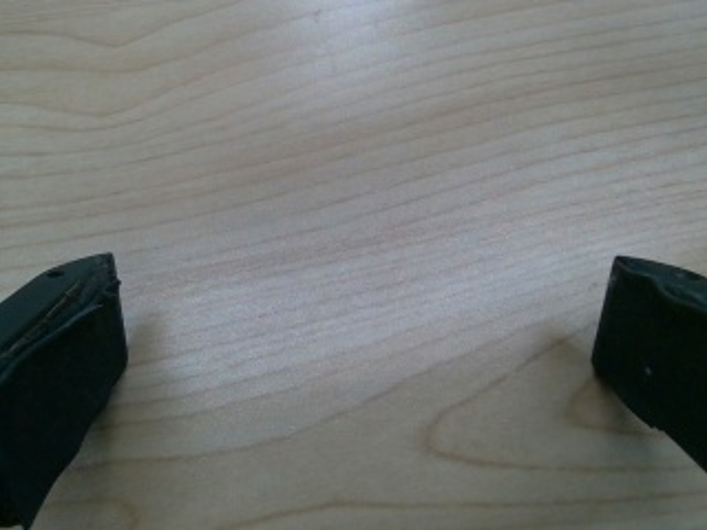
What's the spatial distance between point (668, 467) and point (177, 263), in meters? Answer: 0.103 m.
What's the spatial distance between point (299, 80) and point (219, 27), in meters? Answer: 0.030 m.
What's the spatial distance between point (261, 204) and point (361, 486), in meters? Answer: 0.063 m.
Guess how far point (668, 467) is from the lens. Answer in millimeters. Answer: 93 mm.
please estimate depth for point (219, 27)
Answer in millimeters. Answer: 132 mm.
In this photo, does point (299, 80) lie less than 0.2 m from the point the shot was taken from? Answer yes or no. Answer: Yes.
